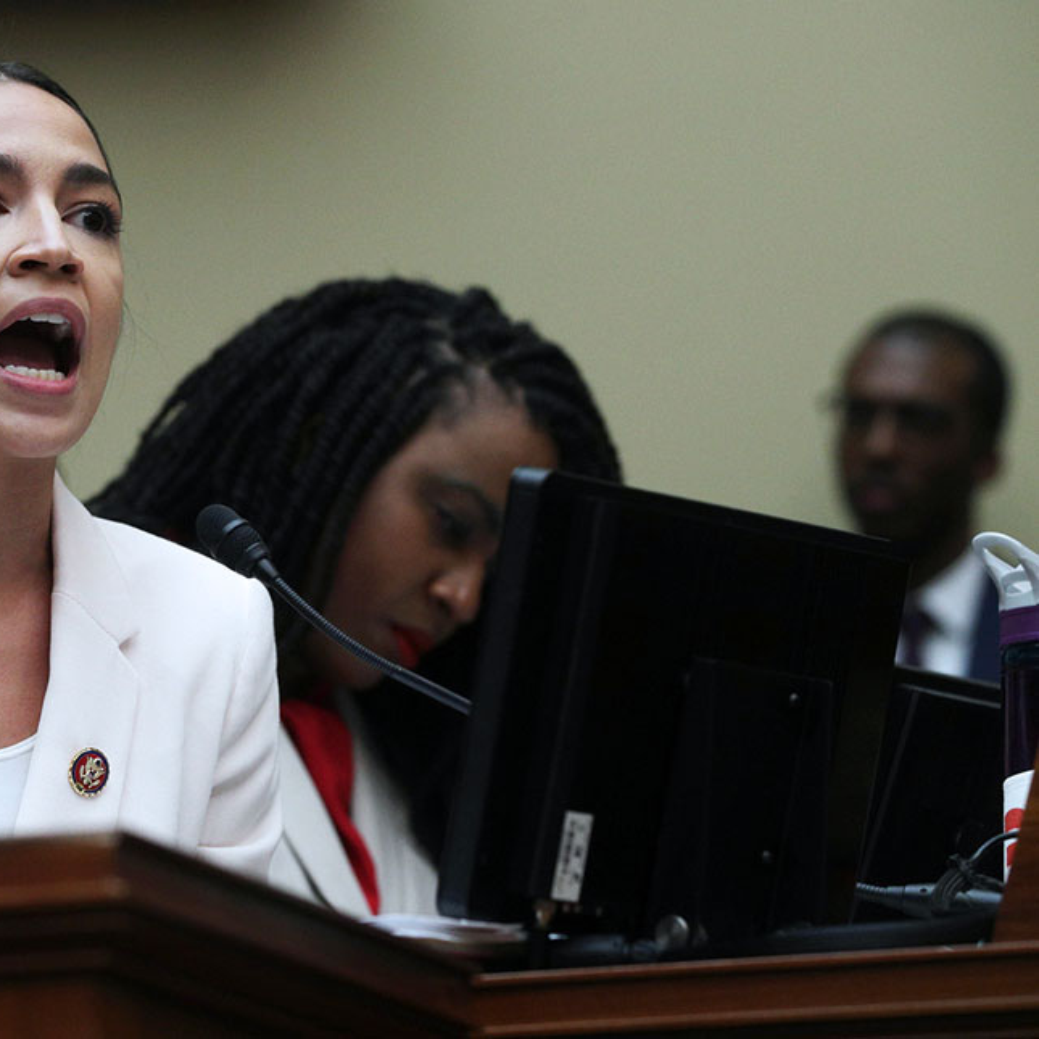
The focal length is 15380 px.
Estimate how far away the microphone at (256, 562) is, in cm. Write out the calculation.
Edge pixels: (198, 516), (466, 716)
Real size across the view ≈ 15.1 cm
Size in pixels = sqrt((466 - 198)^2 + (716 - 516)^2) = 334 px
Depth = focal length * real size / size in pixels = 15380 * 15.1 / 334 = 695.3 cm
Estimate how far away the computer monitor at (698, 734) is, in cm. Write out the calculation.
Edge pixels: (704, 502), (629, 937)
Real size across the view ≈ 19.4 cm
Size in pixels = sqrt((704 - 629)^2 + (937 - 502)^2) = 441 px
Depth = focal length * real size / size in pixels = 15380 * 19.4 / 441 = 676.6 cm
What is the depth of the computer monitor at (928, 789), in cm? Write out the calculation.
Edge pixels: (958, 679), (923, 884)
Real size across the view ≈ 9.3 cm
Size in pixels = sqrt((958 - 923)^2 + (884 - 679)^2) = 208 px
Depth = focal length * real size / size in pixels = 15380 * 9.3 / 208 = 687.7 cm
